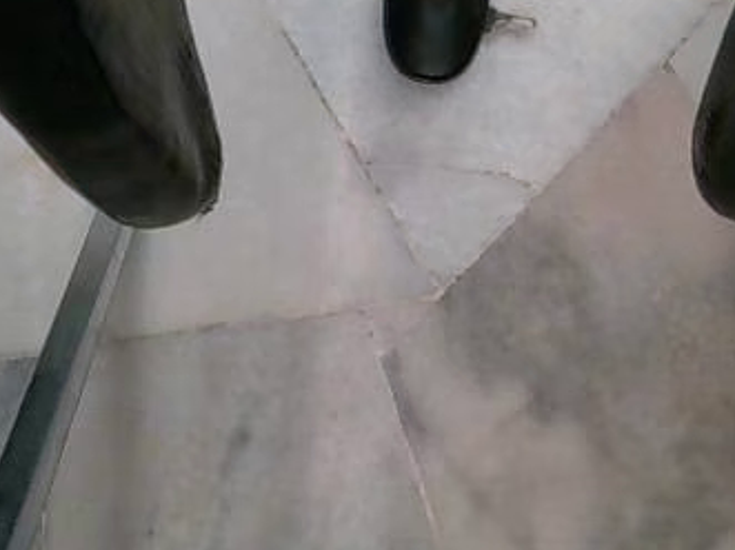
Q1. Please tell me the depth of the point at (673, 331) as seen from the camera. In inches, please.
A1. 25.2 in

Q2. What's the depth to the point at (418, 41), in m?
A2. 0.598 m

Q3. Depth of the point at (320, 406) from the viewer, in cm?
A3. 65.0 cm

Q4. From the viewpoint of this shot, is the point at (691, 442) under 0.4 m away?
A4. No

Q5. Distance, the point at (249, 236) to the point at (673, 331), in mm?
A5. 320 mm

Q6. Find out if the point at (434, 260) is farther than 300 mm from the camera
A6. Yes

